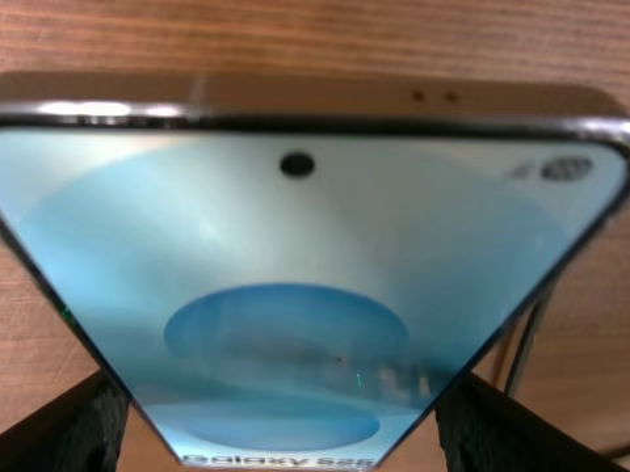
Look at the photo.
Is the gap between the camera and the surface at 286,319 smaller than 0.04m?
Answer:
No
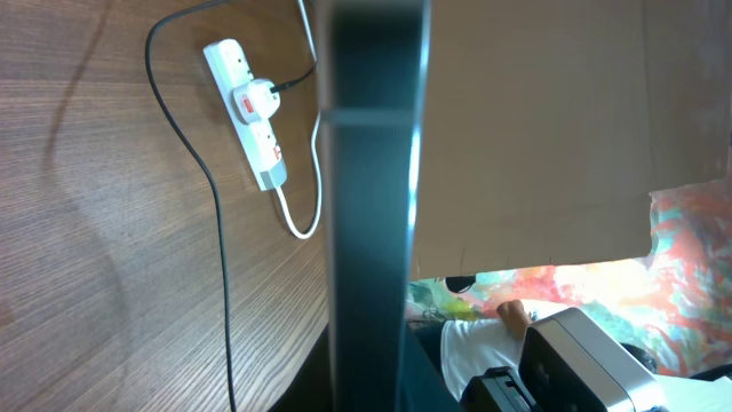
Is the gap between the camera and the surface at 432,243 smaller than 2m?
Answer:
Yes
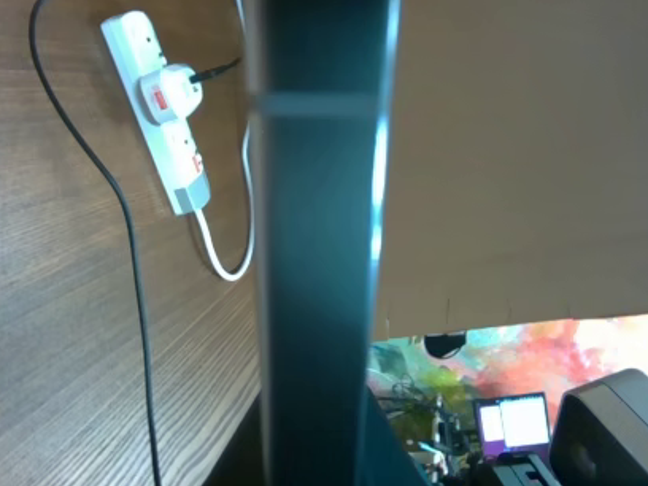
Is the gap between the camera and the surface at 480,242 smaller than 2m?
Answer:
Yes
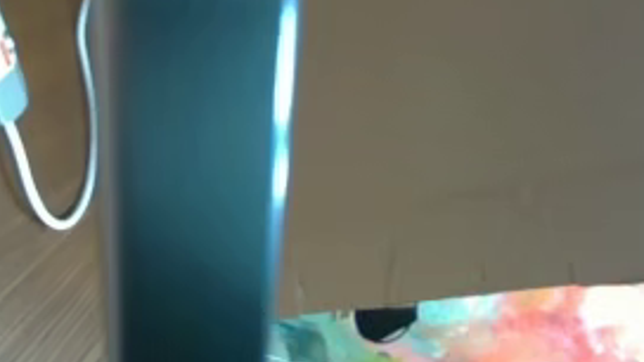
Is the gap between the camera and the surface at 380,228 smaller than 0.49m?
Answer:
No
